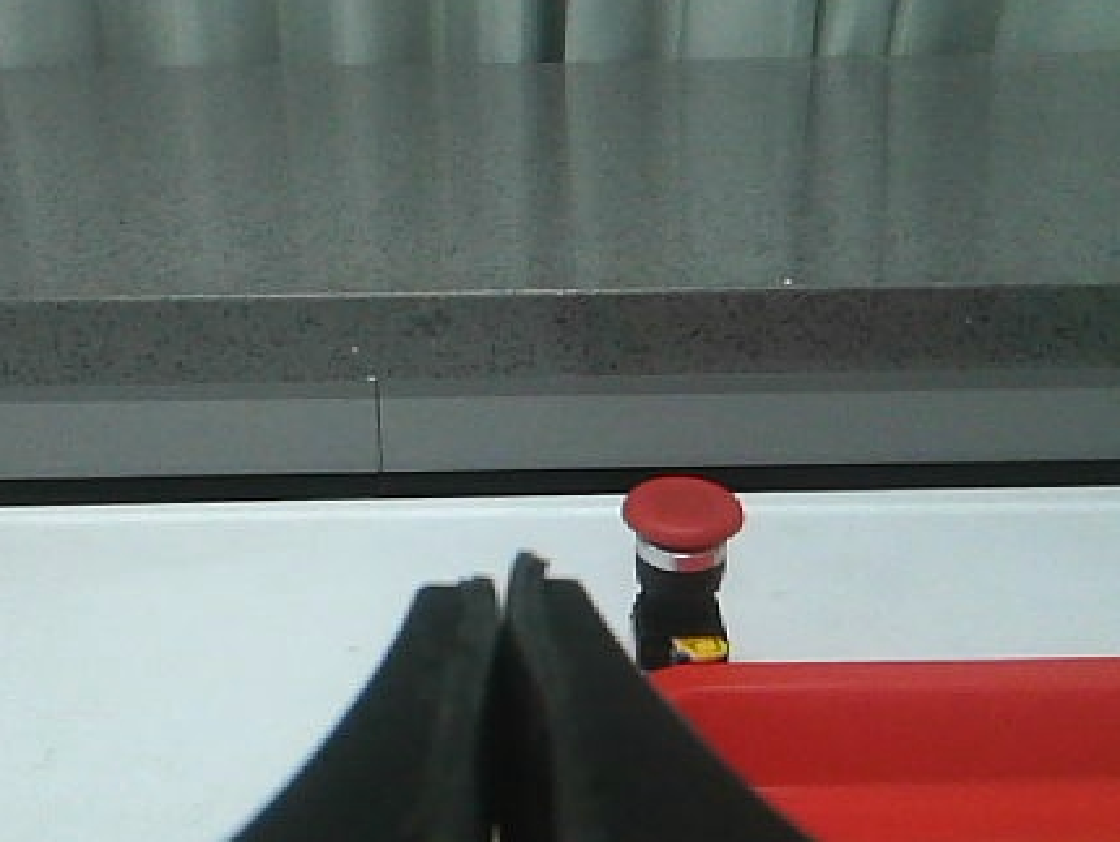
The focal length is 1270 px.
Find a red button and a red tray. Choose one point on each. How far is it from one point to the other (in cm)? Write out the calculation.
Red button: at (678, 512), depth ≈ 40.0 cm
Red tray: at (1110, 817), depth ≈ 37.8 cm
Offset across the image ≈ 15.1 cm
Depth offset = 40.0 − 37.8 = 2.2 cm
Straight-line distance = √(offset across the image² + depth offset²) = √(15.1² + 2.2²) = 15.3 cm
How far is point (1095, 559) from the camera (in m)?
0.515
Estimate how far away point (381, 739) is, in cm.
9.0
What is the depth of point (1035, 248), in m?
0.575
